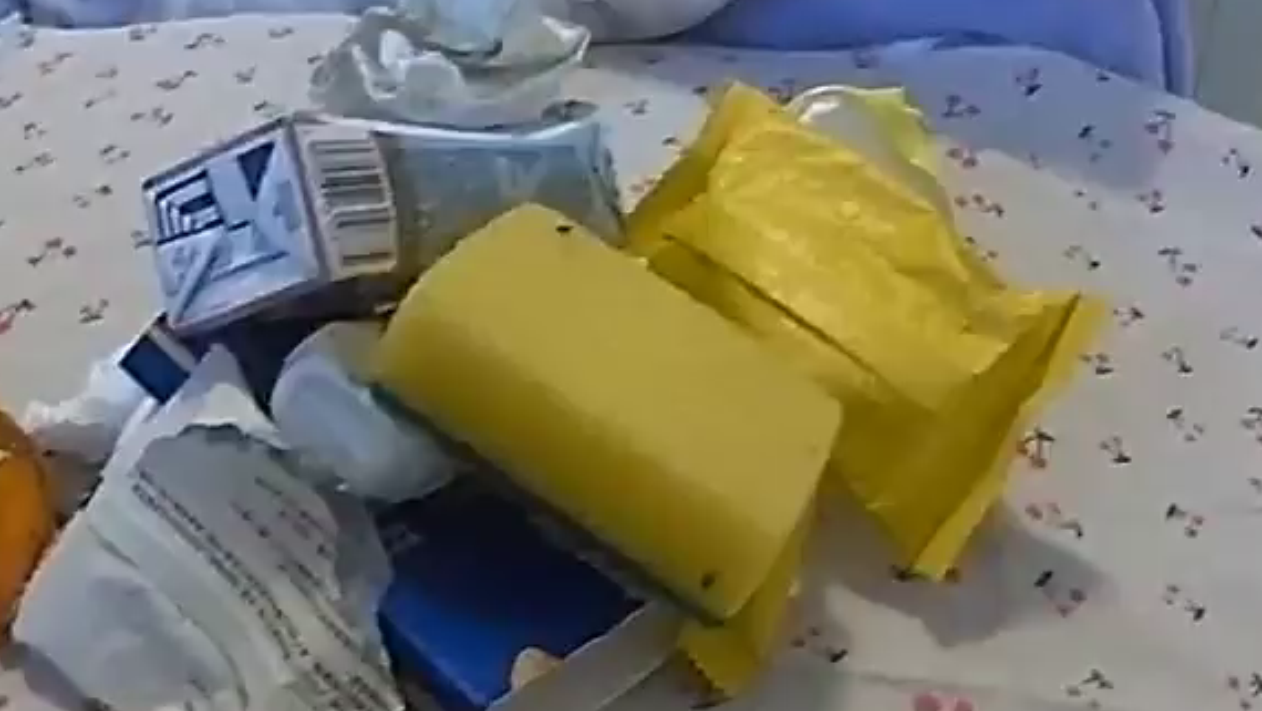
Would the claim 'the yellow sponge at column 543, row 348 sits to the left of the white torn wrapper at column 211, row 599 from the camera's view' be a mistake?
yes

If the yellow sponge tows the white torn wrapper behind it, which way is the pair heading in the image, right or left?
right

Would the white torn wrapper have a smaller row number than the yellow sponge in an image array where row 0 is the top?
no

